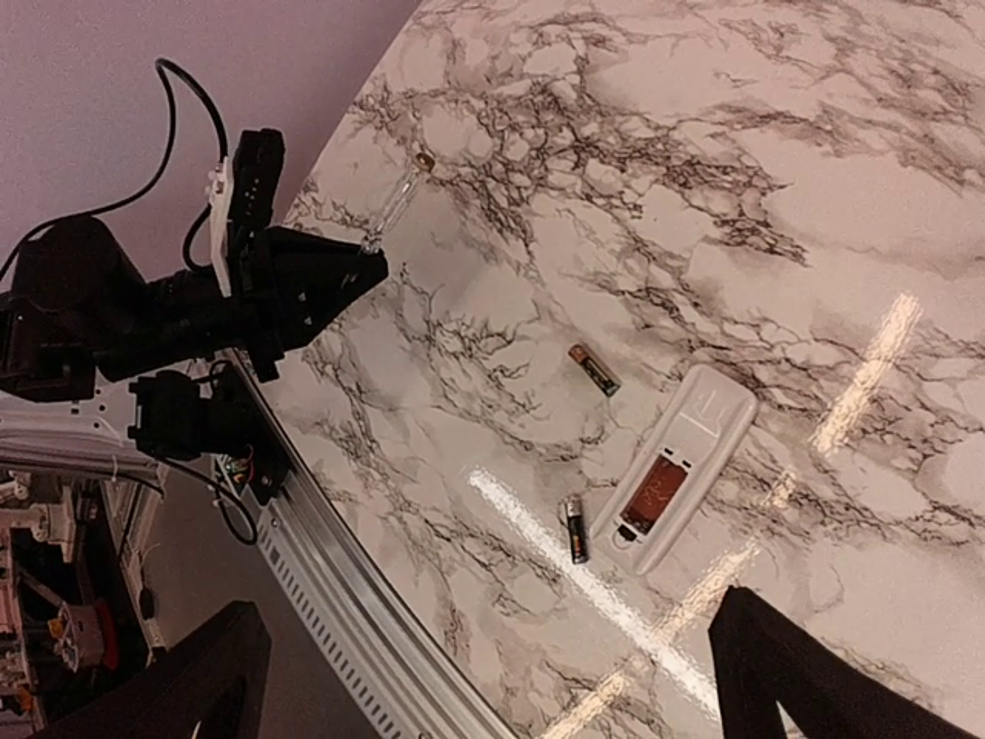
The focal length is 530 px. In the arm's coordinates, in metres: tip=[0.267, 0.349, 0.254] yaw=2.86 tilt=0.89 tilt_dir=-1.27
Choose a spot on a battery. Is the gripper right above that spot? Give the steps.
Battery: at (573, 507)
Where the gripper would land: (714, 529)
Gap right in the image: about -0.092 m
Gap up in the image: about 0.017 m
Image right, in the arm's axes = (cos(yaw), sin(yaw)) = (cos(2.86), sin(2.86)) = (-0.961, 0.278)
Image up, in the arm's axes = (-sin(yaw), cos(yaw)) = (-0.278, -0.961)
Move = gap right * image right + gap up * image up = -0.092 * (-0.961, 0.278) + 0.017 * (-0.278, -0.961) = (0.084, -0.042) m
New position = tip + move = (0.267, 0.349) + (0.084, -0.042) = (0.351, 0.307) m
Distance to move = sqrt(0.084^2 + (-0.042)^2) = 0.094 m
Lined up (within 0.02 m)? 0.094 >= 0.02, so no
